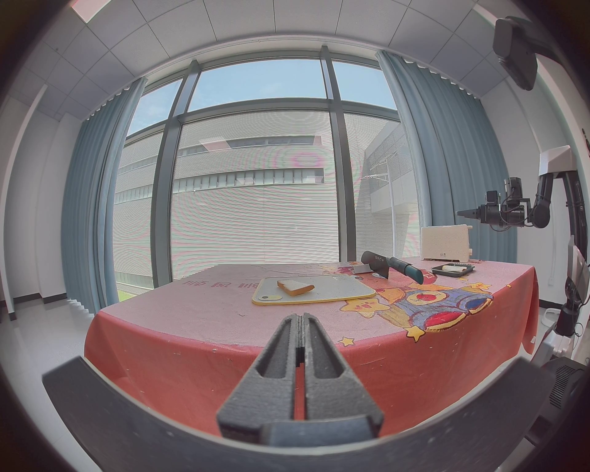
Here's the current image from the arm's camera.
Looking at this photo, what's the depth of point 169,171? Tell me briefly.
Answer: About 1133 mm.
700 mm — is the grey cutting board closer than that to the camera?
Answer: yes
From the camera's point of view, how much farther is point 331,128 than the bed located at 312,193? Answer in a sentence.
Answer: I can't find the bed in this picture.
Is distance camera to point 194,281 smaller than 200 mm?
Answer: no
